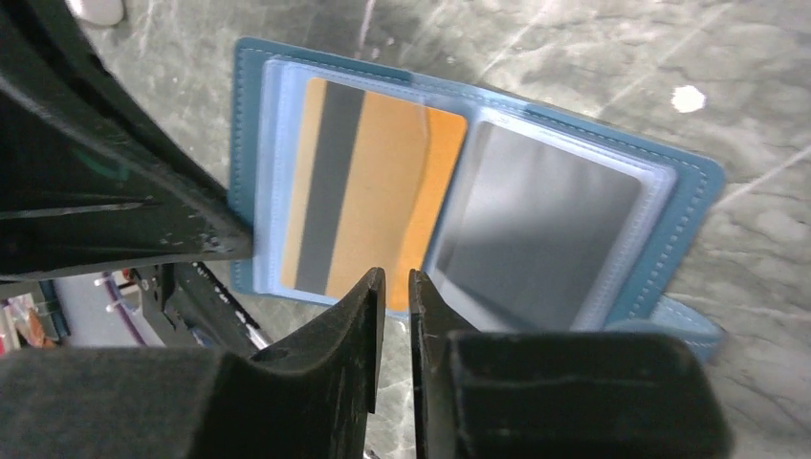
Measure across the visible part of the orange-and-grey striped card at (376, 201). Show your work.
Actual size ≈ 5.4 cm
Edge pixels: (294, 180), (437, 217)
Size in pixels = √((437 - 294)² + (217 - 180)²) = 148 px
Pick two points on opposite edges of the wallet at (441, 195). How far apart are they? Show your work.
Actual size ≈ 14.9 cm
Edge pixels: (230, 163), (694, 234)
Size in pixels = √((694 - 230)² + (234 - 163)²) = 469 px
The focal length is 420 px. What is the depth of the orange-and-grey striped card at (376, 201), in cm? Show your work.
Distance = focal length · actual size / size in pixels = 420 · 5.4 / 148 = 15.3 cm
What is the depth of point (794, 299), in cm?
10.6
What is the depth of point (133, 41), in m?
0.291
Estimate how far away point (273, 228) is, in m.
0.157
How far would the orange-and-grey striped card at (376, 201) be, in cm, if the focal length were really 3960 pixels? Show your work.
Distance = focal length · actual size / size in pixels = 3960 · 5.4 / 148 = 144.5 cm
